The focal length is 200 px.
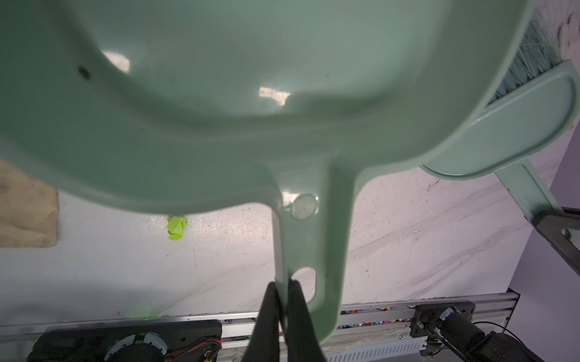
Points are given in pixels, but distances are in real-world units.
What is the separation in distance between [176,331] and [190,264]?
0.083 metres

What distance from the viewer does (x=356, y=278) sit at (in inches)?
14.21

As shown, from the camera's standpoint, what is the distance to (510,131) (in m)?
0.172

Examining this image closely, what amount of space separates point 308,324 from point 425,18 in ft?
0.339

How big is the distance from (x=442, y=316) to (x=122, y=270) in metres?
0.615

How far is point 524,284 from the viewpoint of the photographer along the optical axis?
57.7 cm

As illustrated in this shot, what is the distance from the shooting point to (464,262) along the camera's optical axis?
462 millimetres

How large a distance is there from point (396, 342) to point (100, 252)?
55.9 centimetres

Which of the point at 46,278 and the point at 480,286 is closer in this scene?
the point at 46,278

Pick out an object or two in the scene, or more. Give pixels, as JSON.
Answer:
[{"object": "green dustpan", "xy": [220, 109]}]

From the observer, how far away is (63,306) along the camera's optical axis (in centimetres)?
22.7

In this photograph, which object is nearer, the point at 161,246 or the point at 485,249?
the point at 161,246

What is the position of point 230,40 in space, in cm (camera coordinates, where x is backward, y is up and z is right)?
(-6.4, 4.0, -1.7)

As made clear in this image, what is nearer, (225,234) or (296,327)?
(296,327)

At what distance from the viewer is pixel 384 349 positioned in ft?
1.431

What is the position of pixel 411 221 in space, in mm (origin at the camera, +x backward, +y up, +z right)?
(-375, -73, 233)

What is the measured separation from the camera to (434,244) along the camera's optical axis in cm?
41.1

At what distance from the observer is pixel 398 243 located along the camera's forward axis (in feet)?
1.235
